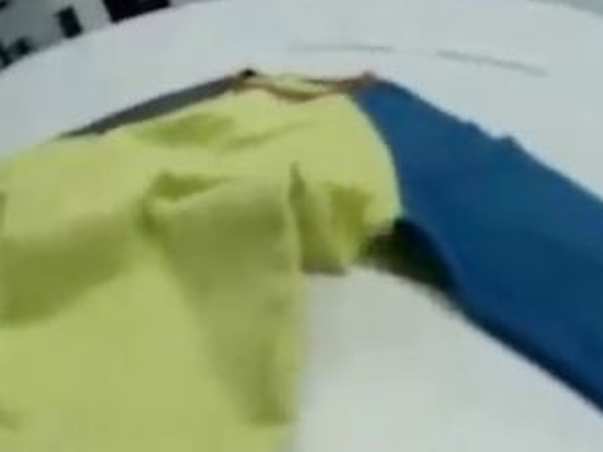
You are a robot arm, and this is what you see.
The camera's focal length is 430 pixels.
Could you figure out which of the surface at (479, 29) and the surface at (166, 312) is farther away?
Answer: The surface at (479, 29).
Could you figure out which of the surface at (306, 188) and the surface at (223, 49) is farther away?
Answer: The surface at (223, 49).
Could you figure out which of the surface at (487, 265) and the surface at (102, 72) is farther away?
Answer: The surface at (102, 72).
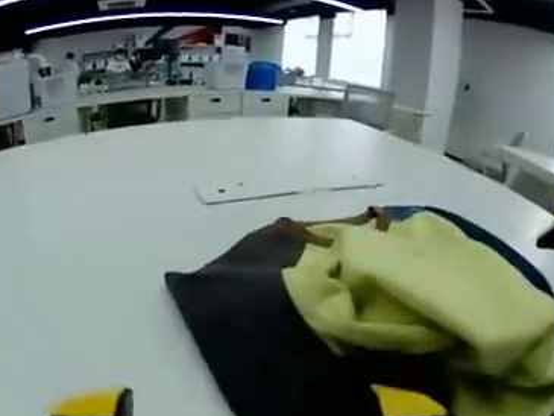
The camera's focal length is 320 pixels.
Could you figure out which of the surface at (287, 6) and the surface at (460, 61) is farther away?
Answer: The surface at (287, 6).
Could you figure out which of the surface at (236, 371) and the surface at (213, 249) is farther away?
Answer: The surface at (213, 249).
Could you figure out which of the surface at (269, 409) and the surface at (43, 226) is farther away?
Answer: The surface at (43, 226).
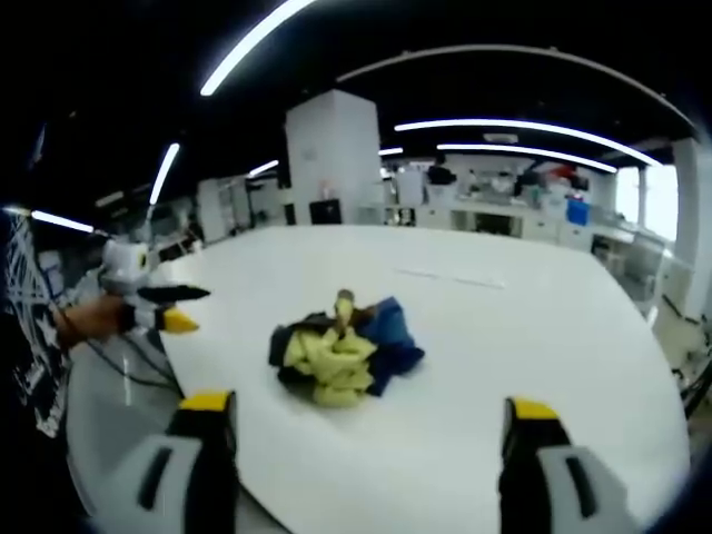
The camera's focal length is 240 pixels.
Could you figure out which of the surface at (310, 340) and the surface at (545, 187) is farther away?
Answer: The surface at (545, 187).
Could you figure out which of the surface at (465, 160) and the surface at (375, 413) is farther away?
Answer: The surface at (465, 160).
Could you figure out which of the surface at (376, 427) and the surface at (426, 386) is farther away?
Answer: The surface at (426, 386).
